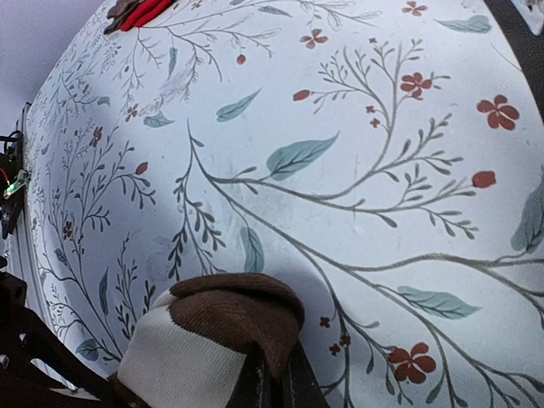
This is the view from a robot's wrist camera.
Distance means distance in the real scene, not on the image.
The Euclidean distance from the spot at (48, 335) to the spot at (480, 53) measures 23.7 centimeters.
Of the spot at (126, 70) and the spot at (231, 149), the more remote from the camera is the spot at (126, 70).
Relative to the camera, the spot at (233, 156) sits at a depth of 12.9 centimeters.
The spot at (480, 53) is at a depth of 9.1 centimeters.
